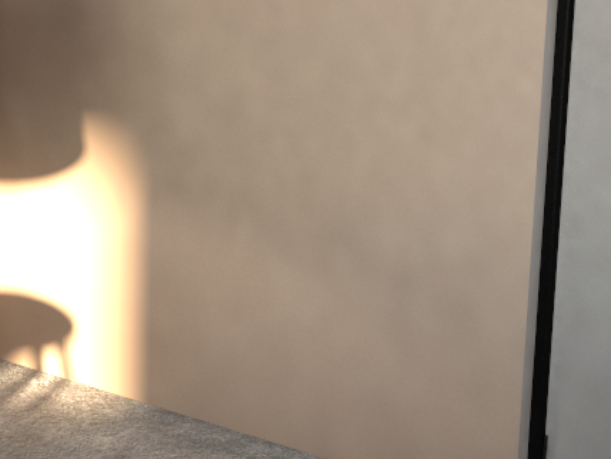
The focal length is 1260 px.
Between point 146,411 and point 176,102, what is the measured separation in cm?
70

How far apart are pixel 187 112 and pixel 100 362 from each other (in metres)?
0.67

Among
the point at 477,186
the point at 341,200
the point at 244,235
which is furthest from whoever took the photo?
the point at 244,235

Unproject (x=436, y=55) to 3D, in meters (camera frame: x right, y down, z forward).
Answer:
(0.25, -0.33, 2.37)

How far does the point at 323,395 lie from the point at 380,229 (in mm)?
395

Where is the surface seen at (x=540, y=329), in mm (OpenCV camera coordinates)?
(446, 192, 2379)

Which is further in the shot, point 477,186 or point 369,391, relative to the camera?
point 369,391

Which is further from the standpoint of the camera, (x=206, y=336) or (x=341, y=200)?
(x=206, y=336)

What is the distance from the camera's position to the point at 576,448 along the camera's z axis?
2.39 metres

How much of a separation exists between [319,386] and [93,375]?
0.66 metres

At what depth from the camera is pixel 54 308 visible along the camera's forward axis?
10.3ft

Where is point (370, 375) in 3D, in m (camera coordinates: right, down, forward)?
(0.13, 0.30, 2.59)

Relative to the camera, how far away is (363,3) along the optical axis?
8.05 ft

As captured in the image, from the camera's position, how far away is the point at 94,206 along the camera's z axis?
118 inches

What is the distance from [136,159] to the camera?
290cm

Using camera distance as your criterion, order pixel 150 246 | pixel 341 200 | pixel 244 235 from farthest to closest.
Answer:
pixel 150 246
pixel 244 235
pixel 341 200

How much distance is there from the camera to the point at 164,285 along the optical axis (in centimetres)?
291

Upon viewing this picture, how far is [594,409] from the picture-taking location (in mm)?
2350

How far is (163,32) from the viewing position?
9.14 ft

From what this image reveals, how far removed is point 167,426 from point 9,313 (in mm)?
604

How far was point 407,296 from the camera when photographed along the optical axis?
2506 mm

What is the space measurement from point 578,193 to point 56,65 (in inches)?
52.2

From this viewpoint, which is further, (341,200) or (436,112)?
(341,200)
